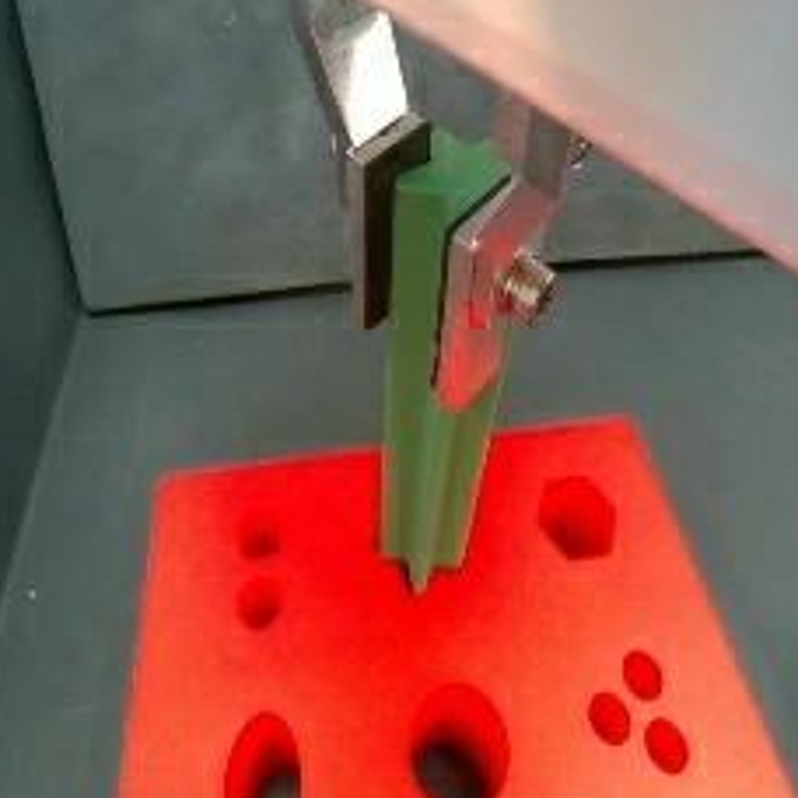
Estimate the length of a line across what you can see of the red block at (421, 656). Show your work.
Actual size: about 23.0 cm
Opposite edges: (138, 656), (733, 656)
Size in pixels = 733 - 138 = 595 px
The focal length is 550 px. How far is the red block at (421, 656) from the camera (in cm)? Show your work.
Distance from the camera = focal length * actual size / size in pixels = 550 * 23.0 / 595 = 21.3 cm
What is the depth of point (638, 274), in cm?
42.1
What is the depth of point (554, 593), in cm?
22.5
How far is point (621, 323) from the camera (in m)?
0.391
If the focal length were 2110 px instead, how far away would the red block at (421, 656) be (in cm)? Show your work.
Distance from the camera = focal length * actual size / size in pixels = 2110 * 23.0 / 595 = 81.6 cm
